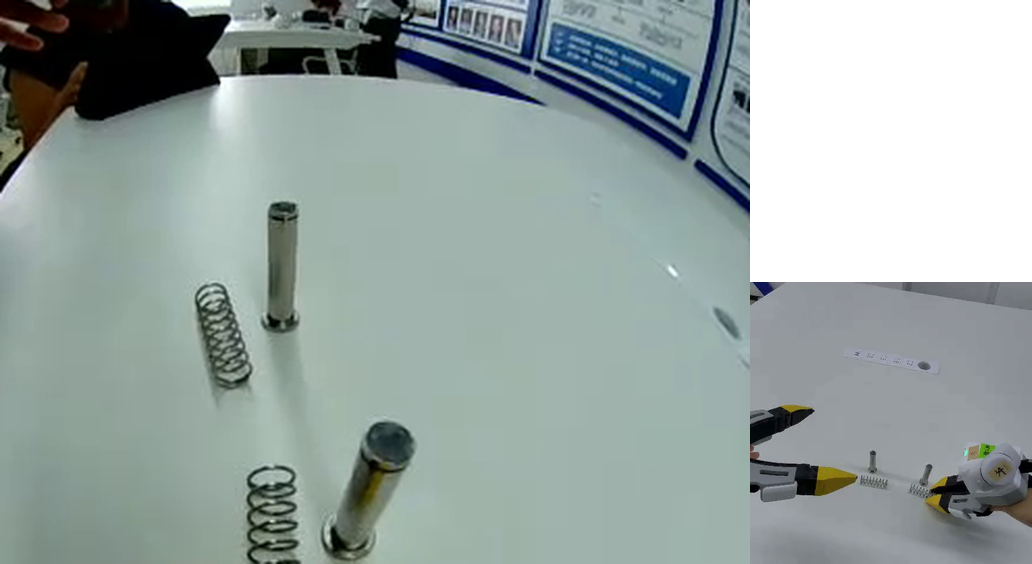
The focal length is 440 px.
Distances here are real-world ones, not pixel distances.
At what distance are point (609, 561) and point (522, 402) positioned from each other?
0.079m

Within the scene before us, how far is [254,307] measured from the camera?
0.657 ft

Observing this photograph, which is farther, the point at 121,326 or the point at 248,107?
the point at 248,107

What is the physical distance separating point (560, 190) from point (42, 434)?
1.547ft

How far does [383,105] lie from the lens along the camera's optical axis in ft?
1.895

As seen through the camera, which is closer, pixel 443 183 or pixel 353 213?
pixel 353 213

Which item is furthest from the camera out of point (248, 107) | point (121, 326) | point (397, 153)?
point (248, 107)

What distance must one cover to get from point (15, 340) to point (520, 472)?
0.766ft

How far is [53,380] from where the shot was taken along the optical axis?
0.143 metres

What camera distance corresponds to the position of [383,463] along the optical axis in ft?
0.271

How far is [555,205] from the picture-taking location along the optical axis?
15.28 inches

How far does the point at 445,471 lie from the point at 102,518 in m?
0.121

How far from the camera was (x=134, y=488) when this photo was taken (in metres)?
0.116

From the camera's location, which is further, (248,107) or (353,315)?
(248,107)

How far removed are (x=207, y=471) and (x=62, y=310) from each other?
12.2 cm

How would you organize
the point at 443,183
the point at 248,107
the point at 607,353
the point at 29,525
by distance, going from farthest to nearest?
the point at 248,107 > the point at 443,183 > the point at 607,353 > the point at 29,525

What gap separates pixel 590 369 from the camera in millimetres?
211

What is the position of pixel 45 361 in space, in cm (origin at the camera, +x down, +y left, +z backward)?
(2.9, 14.3, -15.0)

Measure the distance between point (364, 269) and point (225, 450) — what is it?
0.129 metres

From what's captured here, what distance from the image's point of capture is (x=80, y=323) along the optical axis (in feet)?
0.566

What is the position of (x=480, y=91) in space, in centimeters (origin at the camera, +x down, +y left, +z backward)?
(-148.0, -86.2, -308.8)

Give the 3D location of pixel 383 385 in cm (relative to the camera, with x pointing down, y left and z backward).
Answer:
(4.2, -0.4, -17.5)

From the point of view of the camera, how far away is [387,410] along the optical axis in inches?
6.47
